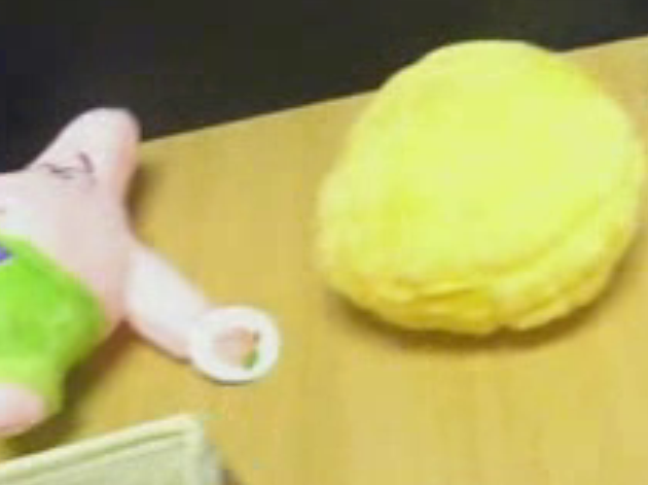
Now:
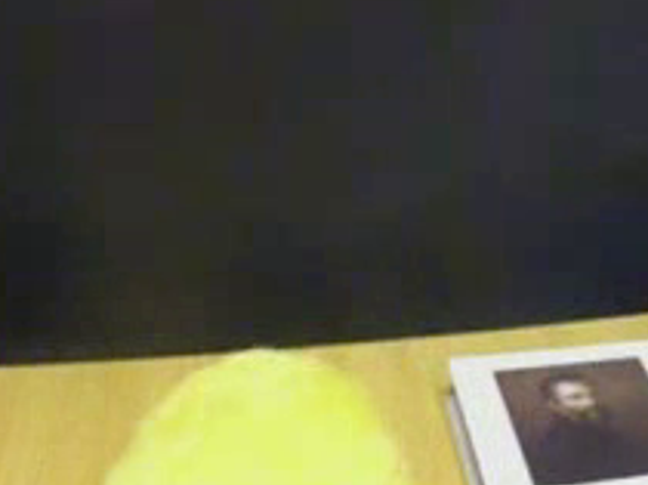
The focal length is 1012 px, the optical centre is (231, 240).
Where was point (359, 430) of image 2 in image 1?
[581, 96]
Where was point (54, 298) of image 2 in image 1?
[243, 69]
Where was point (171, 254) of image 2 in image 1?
[355, 6]
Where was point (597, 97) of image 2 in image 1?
out of view
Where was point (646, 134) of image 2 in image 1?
out of view
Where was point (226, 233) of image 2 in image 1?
out of view
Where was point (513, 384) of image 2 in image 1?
out of view
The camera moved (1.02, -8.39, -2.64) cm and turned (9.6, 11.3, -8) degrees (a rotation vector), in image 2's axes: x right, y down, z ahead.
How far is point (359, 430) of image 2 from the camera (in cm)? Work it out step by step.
Same point in image 1: (581, 96)
Lens distortion: too large to triangulate
Depth by eye ≈ 47.5 cm
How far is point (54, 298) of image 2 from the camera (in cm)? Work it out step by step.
Same point in image 1: (243, 69)
Lens distortion: too large to triangulate
Depth by eye ≈ 82.1 cm
